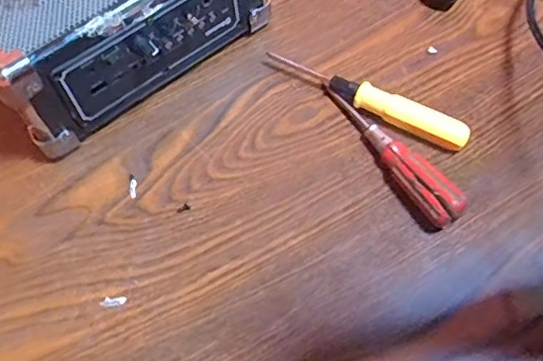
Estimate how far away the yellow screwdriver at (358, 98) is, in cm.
41.9
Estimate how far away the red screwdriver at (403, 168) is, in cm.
39.3
